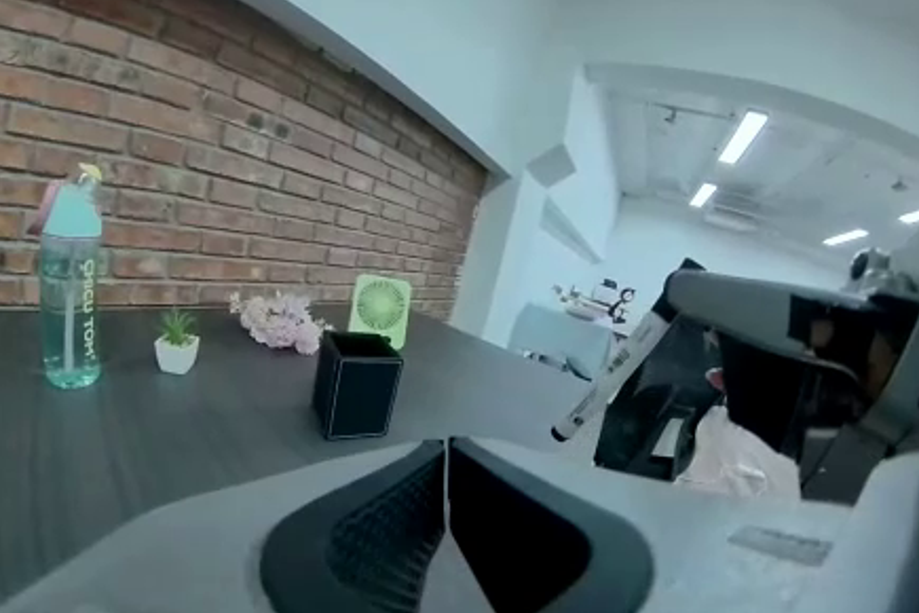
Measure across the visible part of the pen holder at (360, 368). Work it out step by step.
Physical size ≈ 13.8 cm
Edge pixels: (349, 435), (364, 335)
Size in pixels = √((364 - 349)² + (435 - 335)²) = 101 px
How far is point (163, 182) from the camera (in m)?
0.500
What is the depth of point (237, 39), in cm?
51.5
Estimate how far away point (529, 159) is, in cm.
144.8
